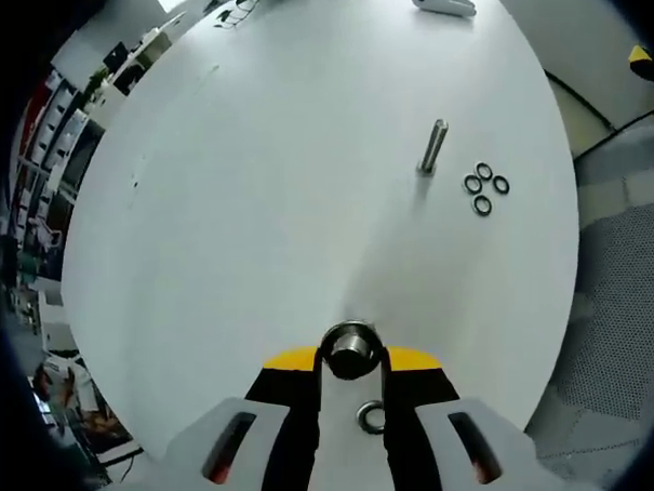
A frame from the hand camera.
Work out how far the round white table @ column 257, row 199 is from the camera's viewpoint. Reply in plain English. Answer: The round white table @ column 257, row 199 lies at roughly 20.4 centimeters from the camera.
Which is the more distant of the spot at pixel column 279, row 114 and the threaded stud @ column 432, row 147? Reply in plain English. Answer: Comparing the threaded stud @ column 432, row 147 and the spot at pixel column 279, row 114, the more distant object is the spot at pixel column 279, row 114.
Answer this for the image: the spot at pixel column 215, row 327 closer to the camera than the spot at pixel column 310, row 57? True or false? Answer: True.
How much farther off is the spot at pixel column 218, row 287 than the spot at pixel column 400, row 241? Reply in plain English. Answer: The extra depth of the spot at pixel column 218, row 287 over the spot at pixel column 400, row 241 is 2.6 centimeters.
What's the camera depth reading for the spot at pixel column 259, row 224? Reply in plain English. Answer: In camera coordinates, the spot at pixel column 259, row 224 has a depth of 19.9 centimeters.
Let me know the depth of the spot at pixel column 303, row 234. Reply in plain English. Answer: The spot at pixel column 303, row 234 appears at a camera distance of 18.8 centimeters.
